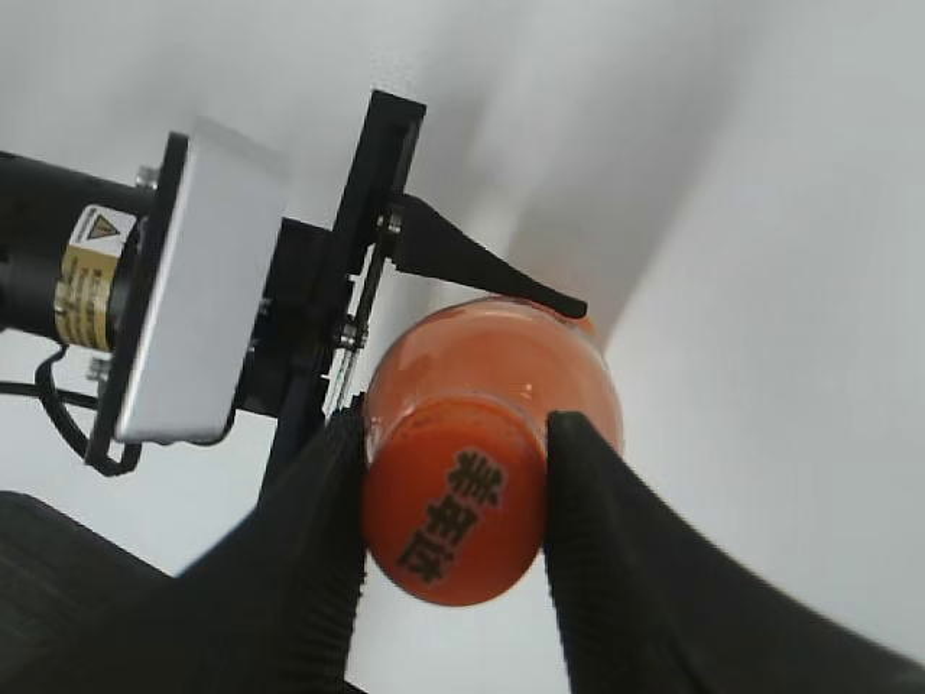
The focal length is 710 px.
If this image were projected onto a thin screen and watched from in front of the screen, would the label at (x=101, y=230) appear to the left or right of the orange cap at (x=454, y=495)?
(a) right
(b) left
b
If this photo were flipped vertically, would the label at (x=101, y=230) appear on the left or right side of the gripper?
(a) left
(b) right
a
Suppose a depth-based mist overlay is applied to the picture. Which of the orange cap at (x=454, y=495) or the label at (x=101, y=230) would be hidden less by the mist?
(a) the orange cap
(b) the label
a
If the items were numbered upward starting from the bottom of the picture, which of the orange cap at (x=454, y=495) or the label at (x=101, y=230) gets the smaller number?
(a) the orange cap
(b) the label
a
